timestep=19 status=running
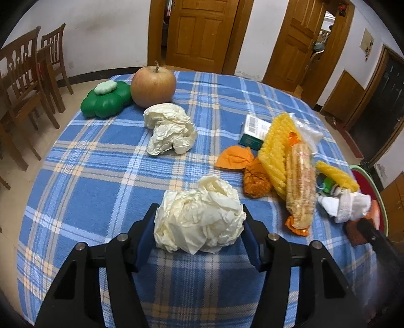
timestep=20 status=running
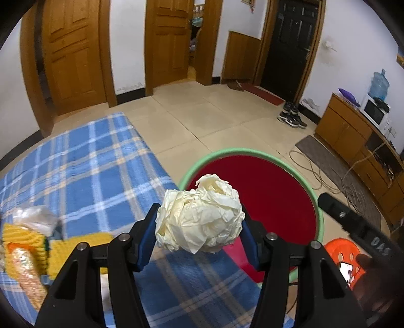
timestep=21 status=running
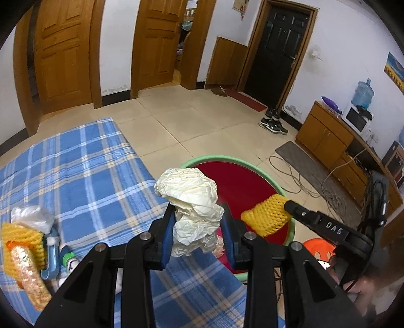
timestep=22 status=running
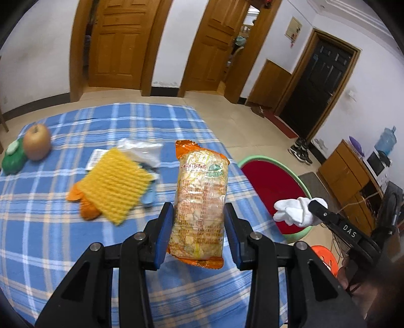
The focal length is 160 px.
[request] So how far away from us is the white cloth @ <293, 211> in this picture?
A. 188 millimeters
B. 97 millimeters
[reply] A. 188 millimeters
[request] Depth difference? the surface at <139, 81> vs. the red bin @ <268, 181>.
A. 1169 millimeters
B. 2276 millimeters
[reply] A. 1169 millimeters
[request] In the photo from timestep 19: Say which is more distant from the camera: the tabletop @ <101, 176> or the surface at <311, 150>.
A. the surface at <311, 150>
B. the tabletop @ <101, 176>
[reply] A. the surface at <311, 150>
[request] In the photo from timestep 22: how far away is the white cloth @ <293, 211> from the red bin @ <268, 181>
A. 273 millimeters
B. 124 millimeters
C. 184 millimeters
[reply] A. 273 millimeters
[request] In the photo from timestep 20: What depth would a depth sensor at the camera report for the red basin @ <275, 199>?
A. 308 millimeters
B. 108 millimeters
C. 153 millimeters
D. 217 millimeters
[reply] A. 308 millimeters
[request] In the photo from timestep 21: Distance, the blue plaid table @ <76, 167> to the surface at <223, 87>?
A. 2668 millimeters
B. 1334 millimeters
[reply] A. 2668 millimeters
